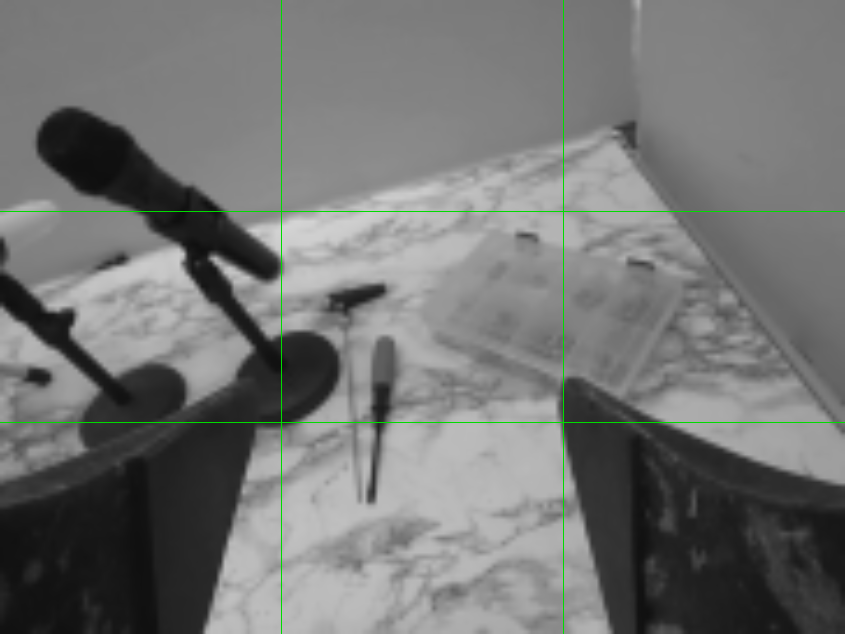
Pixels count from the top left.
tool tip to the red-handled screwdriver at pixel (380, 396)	32.5 centimetres
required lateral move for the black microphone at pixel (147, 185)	Left
